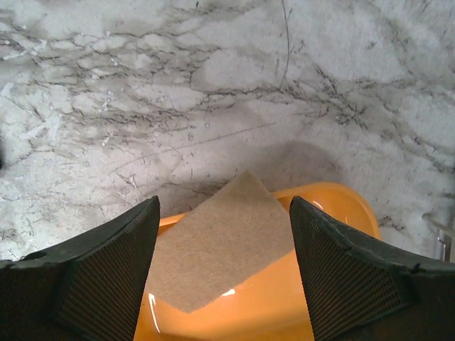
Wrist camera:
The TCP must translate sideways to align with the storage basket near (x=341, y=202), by 4.4in right.
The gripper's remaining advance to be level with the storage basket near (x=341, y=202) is 2.6in.
